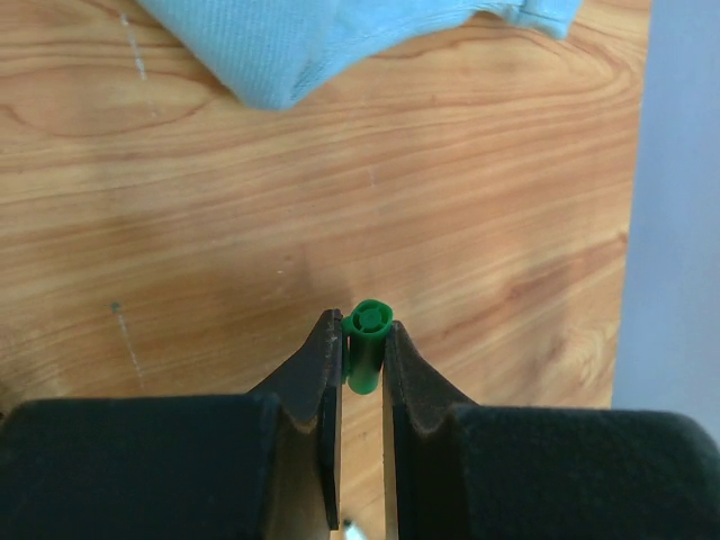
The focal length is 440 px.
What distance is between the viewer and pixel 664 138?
1.077 feet

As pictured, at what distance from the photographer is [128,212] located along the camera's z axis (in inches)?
4.33

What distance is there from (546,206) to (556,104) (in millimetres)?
53

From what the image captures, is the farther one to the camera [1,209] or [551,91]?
[551,91]

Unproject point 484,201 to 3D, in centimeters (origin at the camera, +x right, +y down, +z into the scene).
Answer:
(5.4, -3.3, 20.2)

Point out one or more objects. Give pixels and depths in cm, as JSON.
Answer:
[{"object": "green cap", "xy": [367, 329], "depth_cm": 12.3}]

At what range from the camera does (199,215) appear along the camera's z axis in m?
0.122

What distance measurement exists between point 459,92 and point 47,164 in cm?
14.4

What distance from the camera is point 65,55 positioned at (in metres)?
0.096

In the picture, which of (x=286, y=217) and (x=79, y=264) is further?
(x=286, y=217)

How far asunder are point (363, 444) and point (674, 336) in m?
0.330

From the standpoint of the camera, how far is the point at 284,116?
5.18 inches

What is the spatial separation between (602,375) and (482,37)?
277mm

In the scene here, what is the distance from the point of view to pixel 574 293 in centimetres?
28.2

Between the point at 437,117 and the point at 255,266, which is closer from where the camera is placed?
the point at 255,266

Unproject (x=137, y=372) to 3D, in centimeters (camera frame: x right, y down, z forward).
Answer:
(-6.3, 2.7, 11.9)

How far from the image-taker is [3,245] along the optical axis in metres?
0.096

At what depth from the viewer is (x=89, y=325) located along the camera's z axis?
0.109 m
